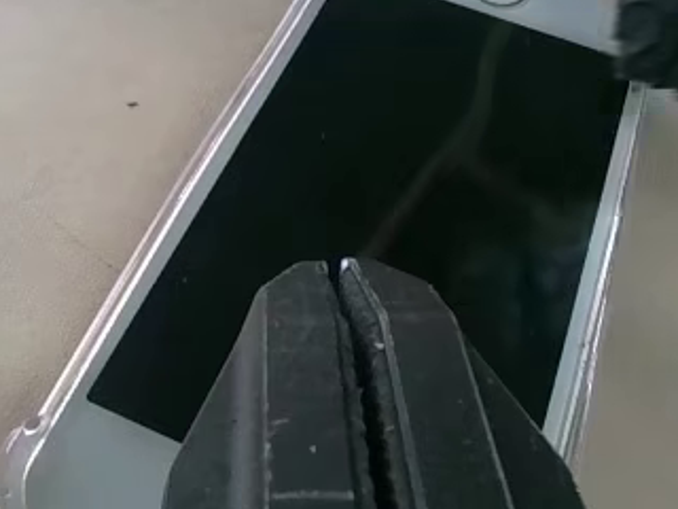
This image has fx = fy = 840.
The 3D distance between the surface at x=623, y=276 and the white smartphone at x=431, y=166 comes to three centimetres.
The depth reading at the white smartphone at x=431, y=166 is thirteen centimetres.
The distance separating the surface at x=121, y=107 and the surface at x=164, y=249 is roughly three centimetres.
